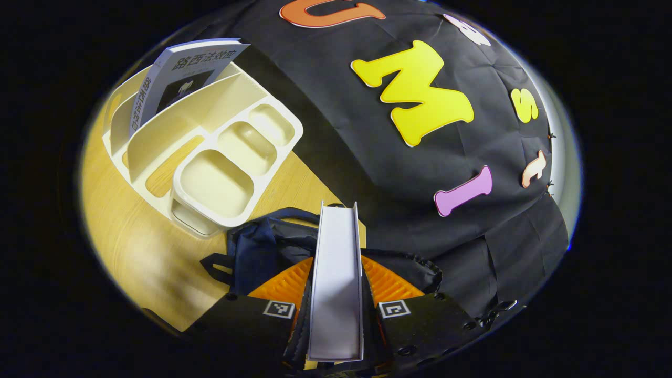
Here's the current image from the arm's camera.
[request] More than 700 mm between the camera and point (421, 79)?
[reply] No
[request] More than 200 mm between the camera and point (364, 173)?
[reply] Yes
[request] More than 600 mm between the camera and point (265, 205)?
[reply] No
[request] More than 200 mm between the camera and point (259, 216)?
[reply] Yes
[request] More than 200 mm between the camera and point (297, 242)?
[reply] Yes
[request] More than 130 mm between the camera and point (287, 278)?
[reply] No
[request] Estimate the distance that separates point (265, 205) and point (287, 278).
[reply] 311 mm
